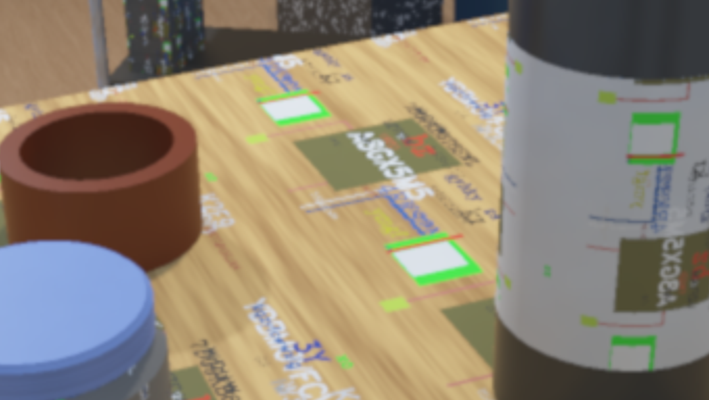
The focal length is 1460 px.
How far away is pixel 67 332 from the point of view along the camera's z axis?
438 millimetres

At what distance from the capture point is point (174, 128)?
28.09 inches

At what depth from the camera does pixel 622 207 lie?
516mm

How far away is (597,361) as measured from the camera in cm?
54.8

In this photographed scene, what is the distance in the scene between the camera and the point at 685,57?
489 mm

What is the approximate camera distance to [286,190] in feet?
2.482

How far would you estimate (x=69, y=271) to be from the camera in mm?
470

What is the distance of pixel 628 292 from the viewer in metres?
0.532

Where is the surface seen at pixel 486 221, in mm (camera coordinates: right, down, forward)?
(64, 11, 726)

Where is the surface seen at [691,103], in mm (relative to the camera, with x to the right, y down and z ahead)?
(109, -32, 498)

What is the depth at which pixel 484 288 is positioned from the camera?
67.2 cm

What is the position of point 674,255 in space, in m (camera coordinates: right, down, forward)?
(0.110, 0.019, 0.526)

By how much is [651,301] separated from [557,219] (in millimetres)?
44
